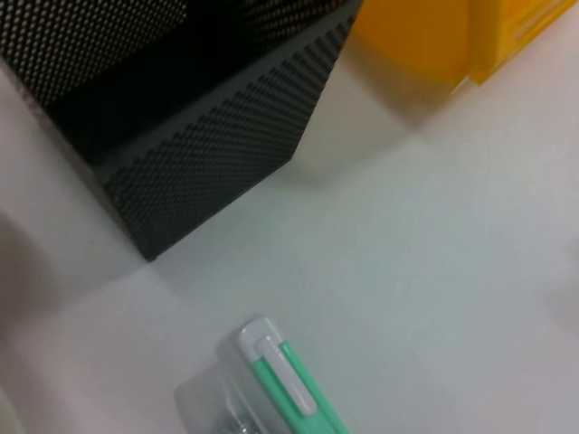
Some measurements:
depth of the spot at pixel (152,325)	20.3 centimeters
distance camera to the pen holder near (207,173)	16.0 centimeters
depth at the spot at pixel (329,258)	21.9 centimeters
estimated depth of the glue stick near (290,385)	20.2 centimeters
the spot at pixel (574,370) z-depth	22.0 centimeters
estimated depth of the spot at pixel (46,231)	20.7 centimeters
